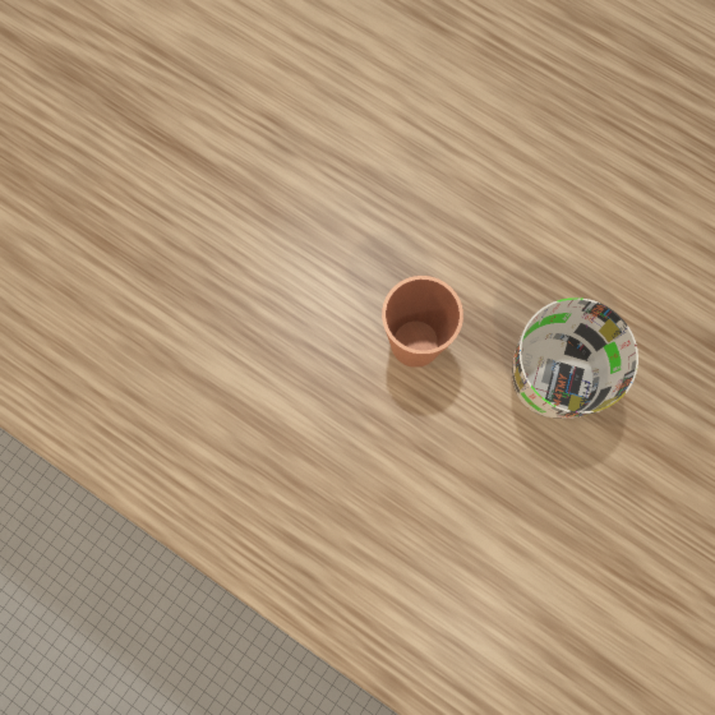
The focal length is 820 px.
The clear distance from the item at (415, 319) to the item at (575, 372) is 5.0cm.
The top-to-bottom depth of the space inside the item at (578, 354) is 9.4cm.
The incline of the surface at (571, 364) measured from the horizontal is 0 degrees.
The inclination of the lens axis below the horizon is 77 degrees.
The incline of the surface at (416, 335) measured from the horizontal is 0 degrees.
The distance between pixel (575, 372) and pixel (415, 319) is 15.6cm.
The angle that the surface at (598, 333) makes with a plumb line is 7 degrees.
